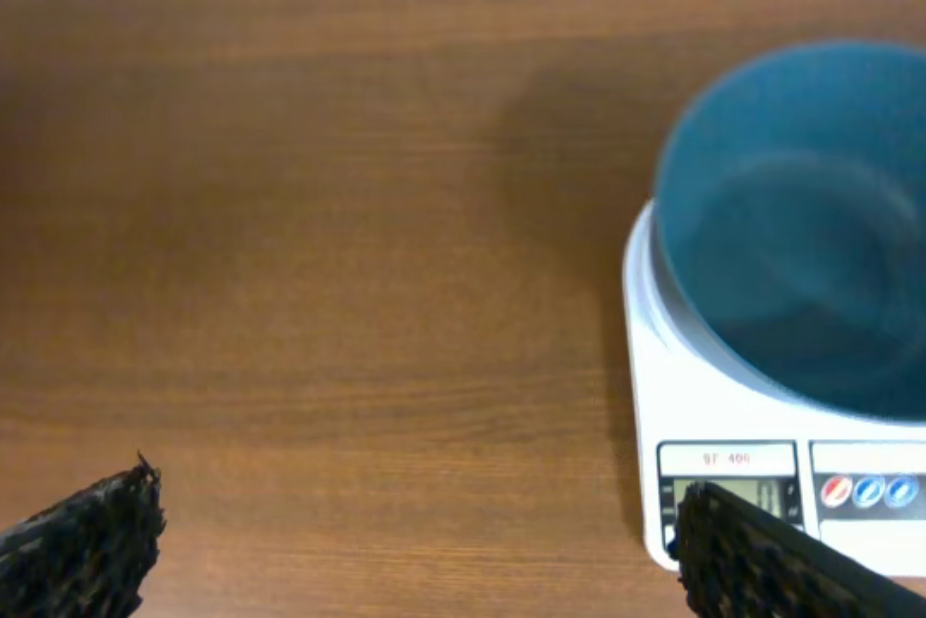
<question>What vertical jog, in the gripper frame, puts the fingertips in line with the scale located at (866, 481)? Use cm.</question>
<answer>12.2 centimeters down</answer>
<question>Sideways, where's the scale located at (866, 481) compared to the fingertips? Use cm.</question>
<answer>21.6 centimeters right</answer>
